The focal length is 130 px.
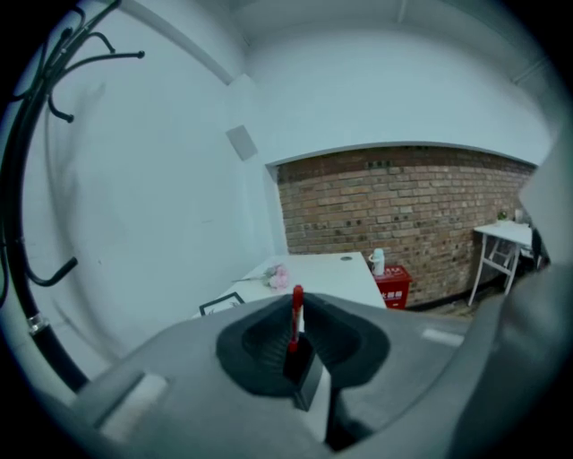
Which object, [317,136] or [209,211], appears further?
[317,136]

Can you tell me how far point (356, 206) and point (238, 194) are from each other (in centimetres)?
80.2

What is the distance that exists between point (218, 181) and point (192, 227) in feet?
0.96

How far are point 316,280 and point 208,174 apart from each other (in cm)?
71.0

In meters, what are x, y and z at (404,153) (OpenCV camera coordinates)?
(0.811, -0.525, 0.726)

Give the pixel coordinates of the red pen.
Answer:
(295, 298)

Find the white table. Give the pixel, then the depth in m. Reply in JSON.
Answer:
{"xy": [332, 272], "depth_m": 0.573}

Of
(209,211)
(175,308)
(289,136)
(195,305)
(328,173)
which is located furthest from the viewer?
(328,173)

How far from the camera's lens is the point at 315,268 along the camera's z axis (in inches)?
25.05

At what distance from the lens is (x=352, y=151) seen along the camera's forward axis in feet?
2.75

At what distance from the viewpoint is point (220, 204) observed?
26.10 inches

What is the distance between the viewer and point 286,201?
1.03m

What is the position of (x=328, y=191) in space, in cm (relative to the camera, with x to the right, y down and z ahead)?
(26.9, -25.7, 93.4)

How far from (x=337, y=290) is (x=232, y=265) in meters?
0.55

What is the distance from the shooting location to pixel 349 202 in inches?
35.54

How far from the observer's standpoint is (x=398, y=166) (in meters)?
0.76

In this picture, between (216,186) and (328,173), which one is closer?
(216,186)

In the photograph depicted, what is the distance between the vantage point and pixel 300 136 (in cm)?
77.2

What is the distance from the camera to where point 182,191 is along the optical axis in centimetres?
45.7
